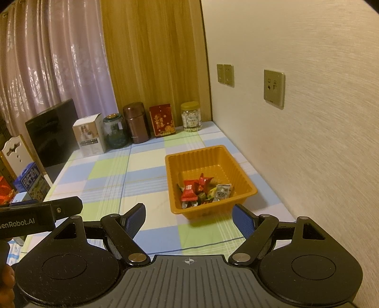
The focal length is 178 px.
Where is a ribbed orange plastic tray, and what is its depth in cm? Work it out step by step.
Location: (246, 187)
Opposite edges: (168, 189), (246, 174)
Size in pixels = sqrt((246 - 168)**2 + (189 - 174)**2) = 79 px
Real size ~ 21.7 cm
Distance from the camera = focal length * real size / size in pixels = 178 * 21.7 / 79 = 48.9 cm
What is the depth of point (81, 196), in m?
0.574
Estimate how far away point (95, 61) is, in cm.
133.6
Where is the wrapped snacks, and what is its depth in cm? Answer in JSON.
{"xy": [203, 192], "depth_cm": 49.8}
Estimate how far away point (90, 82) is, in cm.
143.6
